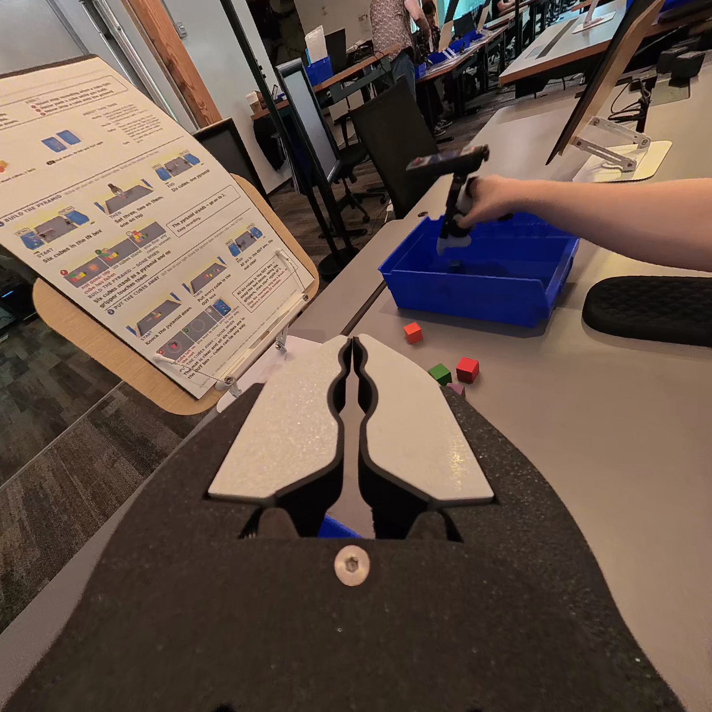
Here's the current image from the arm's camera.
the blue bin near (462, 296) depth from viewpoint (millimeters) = 517
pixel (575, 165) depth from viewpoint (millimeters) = 883
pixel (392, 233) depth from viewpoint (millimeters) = 908
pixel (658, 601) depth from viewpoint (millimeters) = 250
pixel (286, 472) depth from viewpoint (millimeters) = 68
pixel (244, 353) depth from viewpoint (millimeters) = 451
